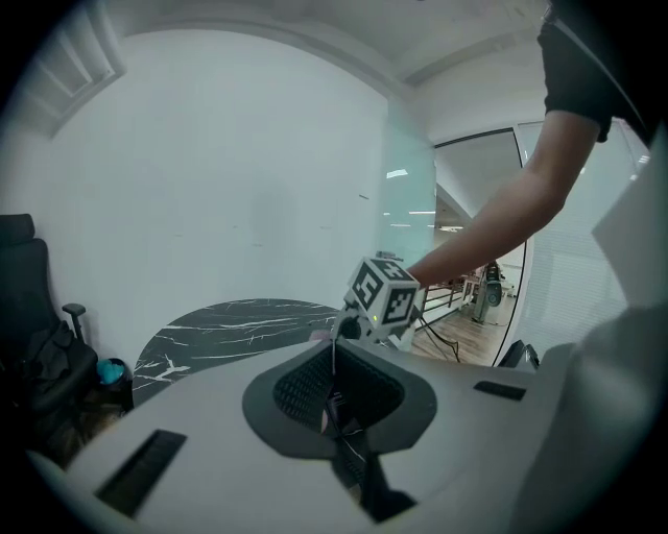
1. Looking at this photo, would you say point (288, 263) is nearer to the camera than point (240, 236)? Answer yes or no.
no
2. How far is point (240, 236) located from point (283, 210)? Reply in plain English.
My estimate is 257mm.
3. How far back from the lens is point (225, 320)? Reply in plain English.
It's 514mm away.
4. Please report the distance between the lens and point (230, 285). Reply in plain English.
Roughly 715mm.
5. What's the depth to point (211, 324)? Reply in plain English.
Close to 460mm.
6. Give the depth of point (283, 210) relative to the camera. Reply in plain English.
788mm.
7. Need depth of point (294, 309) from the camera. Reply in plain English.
Point (294, 309) sits about 728mm away.
